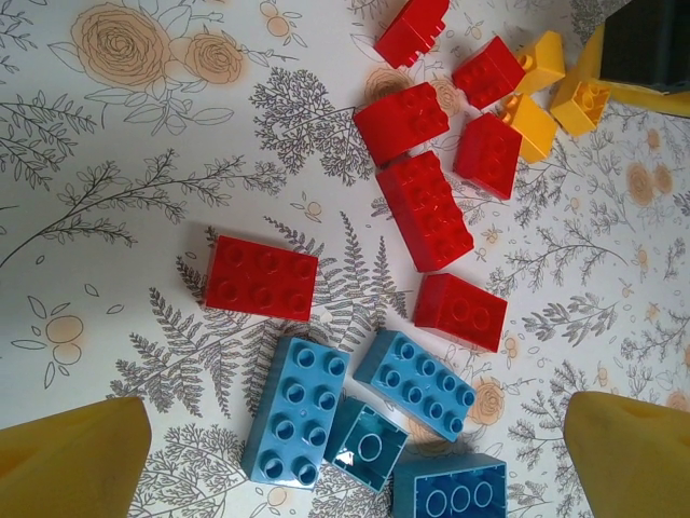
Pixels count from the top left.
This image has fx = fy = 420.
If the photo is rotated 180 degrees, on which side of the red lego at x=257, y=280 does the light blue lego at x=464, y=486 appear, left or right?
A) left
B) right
A
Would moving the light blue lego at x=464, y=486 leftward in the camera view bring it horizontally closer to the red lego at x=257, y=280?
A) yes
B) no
A
